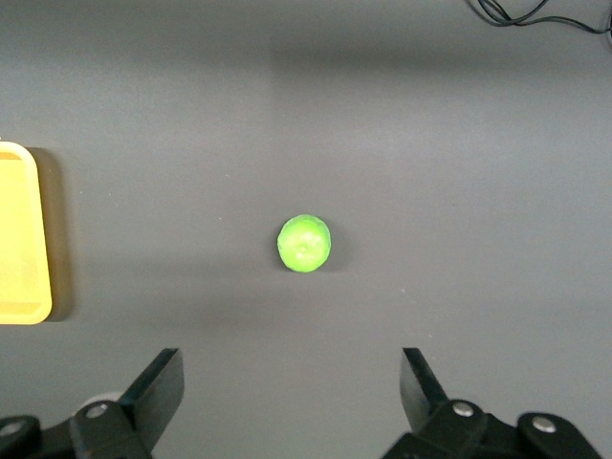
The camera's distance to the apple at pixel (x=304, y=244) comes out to 46.8 cm.
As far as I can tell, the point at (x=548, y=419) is 9.8 cm from the camera.
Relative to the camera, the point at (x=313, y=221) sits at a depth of 48.7 cm.
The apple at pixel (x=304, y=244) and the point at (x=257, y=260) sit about 11.5 cm from each other.
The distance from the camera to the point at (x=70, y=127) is 52.6 cm.
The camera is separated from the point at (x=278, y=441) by 60.3 cm.
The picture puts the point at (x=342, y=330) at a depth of 57.0 cm.
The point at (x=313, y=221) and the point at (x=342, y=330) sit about 19.1 cm from each other.
